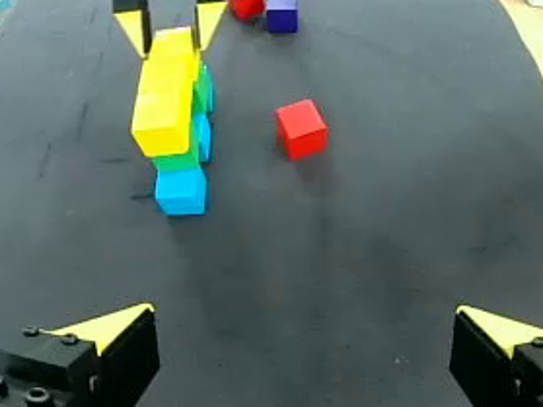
width of the red cube at pixel 298,123 (cm) = 3.7
which farther the purple cube at pixel 281,2 or the blue cube at pixel 178,187 = purple cube
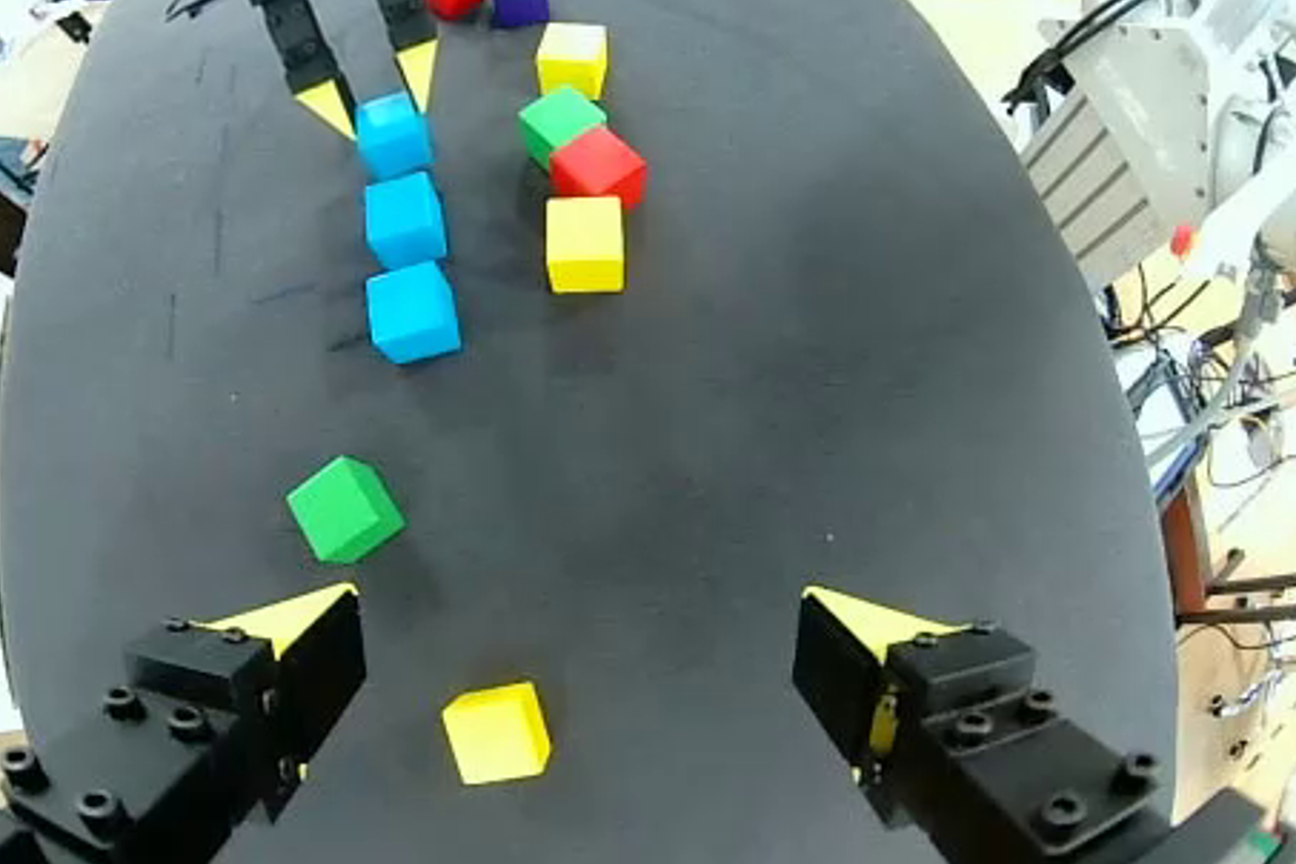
which farther the yellow cube at pixel 496,722 or the red cube at pixel 596,164 = red cube
